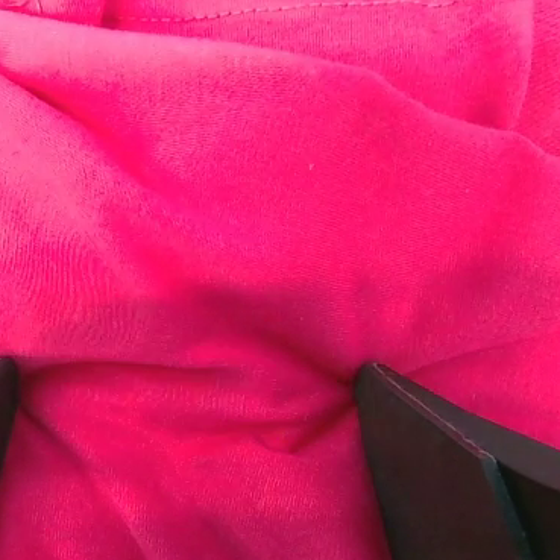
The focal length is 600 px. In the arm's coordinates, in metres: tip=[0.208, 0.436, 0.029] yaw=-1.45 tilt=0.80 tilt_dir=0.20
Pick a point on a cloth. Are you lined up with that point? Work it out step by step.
Cloth: at (210, 179)
Going straight down, the gripper lands at: (182, 380)
Error right in the image ≈ 0.008 m
Error up in the image ≈ 0.047 m
Image right, in the arm's axes = (cos(yaw), sin(yaw)) = (cos(-1.45), sin(-1.45)) = (0.121, -0.993)
Image up, in the arm's axes = (-sin(yaw), cos(yaw)) = (0.993, 0.121)
Move = error right × image right + error up × image up = 0.008 × (0.121, -0.993) + 0.047 × (0.993, 0.121) = (0.048, -0.002) m
Target = tip + move = (0.208, 0.436) + (0.048, -0.002) = (0.256, 0.434) m
Length of the move = √(0.048² + (-0.002)²) = 0.048 m
Lined up (within 0.02 m)? 0.048 ≥ 0.02, so no
